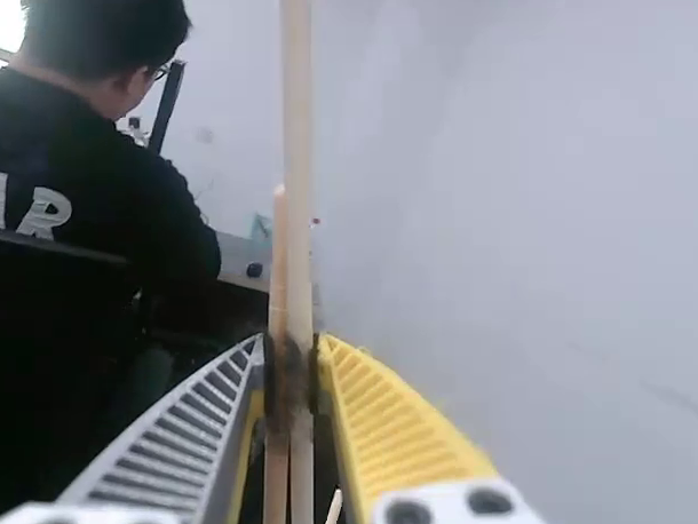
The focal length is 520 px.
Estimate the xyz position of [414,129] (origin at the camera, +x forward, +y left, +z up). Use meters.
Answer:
(1.196, -0.152, 0.305)

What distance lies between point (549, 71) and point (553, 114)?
7.8 cm

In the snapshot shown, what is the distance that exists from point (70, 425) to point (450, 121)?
2.874 ft

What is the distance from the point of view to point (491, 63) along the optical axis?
3.289 feet

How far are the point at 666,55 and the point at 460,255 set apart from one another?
46.5cm

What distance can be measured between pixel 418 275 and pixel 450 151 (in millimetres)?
271

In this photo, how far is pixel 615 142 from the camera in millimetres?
763

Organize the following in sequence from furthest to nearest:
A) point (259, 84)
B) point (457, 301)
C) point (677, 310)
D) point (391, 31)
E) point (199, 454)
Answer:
point (259, 84) → point (391, 31) → point (457, 301) → point (677, 310) → point (199, 454)

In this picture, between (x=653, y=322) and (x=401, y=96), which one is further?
(x=401, y=96)

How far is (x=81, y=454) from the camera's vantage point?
72.1 cm

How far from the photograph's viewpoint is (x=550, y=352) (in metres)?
0.822

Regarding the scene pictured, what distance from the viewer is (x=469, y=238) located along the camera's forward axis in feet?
3.300

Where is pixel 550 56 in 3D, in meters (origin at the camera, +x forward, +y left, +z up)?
(0.879, -0.340, 0.346)

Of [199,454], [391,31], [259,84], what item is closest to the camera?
[199,454]

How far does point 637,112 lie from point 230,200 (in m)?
1.287

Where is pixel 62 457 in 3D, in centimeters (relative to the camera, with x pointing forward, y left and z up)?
(70.6, 39.2, -26.7)

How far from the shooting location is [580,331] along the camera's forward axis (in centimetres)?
78.3

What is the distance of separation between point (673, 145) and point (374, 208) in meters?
0.723

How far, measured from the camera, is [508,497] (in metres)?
0.077

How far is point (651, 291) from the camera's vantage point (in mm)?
699

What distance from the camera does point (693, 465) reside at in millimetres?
635

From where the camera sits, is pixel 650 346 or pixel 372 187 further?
pixel 372 187

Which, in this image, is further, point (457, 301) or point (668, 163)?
point (457, 301)
